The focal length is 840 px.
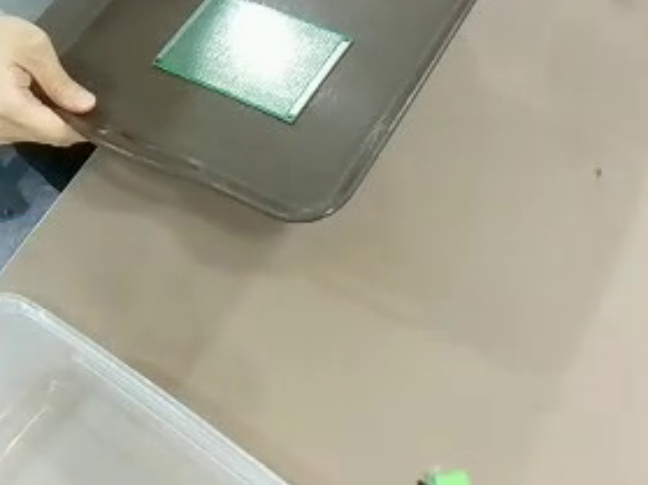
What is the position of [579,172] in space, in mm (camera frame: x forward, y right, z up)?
(695, 220, 58)

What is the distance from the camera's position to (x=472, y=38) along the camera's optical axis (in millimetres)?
769

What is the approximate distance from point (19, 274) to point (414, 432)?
0.356 m

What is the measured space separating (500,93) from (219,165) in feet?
1.016

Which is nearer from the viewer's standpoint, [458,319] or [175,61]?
[175,61]

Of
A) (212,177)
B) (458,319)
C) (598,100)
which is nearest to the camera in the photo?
(212,177)

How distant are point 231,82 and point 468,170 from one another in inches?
9.13

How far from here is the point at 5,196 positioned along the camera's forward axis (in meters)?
1.704

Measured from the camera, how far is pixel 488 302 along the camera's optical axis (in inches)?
25.51

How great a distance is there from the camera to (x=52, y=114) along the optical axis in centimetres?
52.9

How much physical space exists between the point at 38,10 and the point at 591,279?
51.7 cm

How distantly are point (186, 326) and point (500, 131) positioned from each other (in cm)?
31.6

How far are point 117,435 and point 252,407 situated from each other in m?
0.106

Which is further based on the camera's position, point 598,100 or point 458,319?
point 598,100

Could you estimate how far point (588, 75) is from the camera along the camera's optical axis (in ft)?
2.432

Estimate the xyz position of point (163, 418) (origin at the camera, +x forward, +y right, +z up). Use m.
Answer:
(0.529, -0.102, -0.115)

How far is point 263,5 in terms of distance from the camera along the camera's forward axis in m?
0.605

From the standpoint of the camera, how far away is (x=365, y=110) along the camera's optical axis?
1.799ft

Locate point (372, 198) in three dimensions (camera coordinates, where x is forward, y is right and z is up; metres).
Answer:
(0.697, 0.041, 0.036)

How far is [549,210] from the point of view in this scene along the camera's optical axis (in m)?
0.681

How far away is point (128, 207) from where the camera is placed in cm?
70.9

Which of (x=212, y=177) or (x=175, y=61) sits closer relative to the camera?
(x=212, y=177)

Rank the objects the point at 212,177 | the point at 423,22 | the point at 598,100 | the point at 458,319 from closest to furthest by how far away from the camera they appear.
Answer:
the point at 212,177
the point at 423,22
the point at 458,319
the point at 598,100
